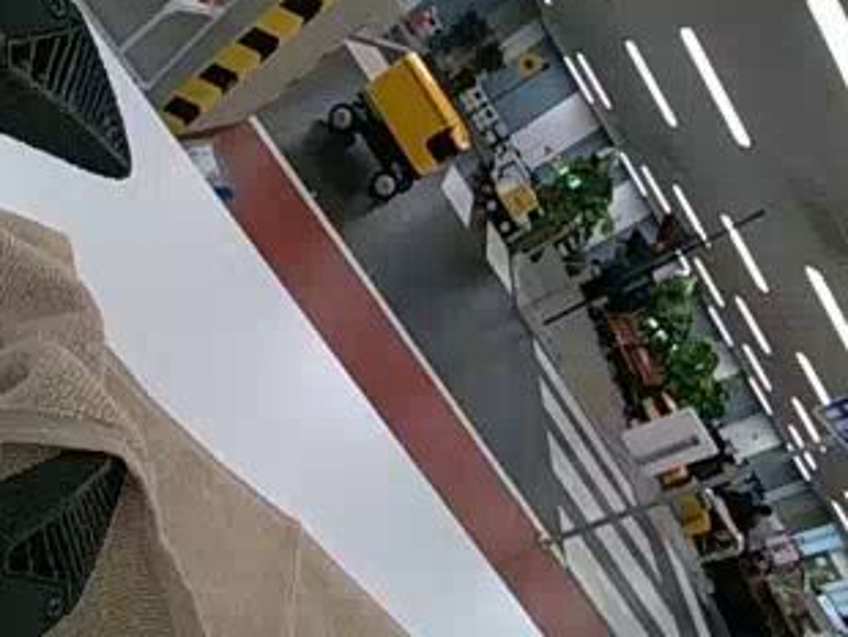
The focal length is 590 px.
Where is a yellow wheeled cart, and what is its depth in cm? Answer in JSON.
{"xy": [400, 113], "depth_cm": 390.1}
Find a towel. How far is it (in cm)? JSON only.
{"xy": [212, 570], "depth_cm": 33.2}
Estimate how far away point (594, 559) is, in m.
4.135
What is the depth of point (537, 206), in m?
8.653
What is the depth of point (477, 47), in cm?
963.7
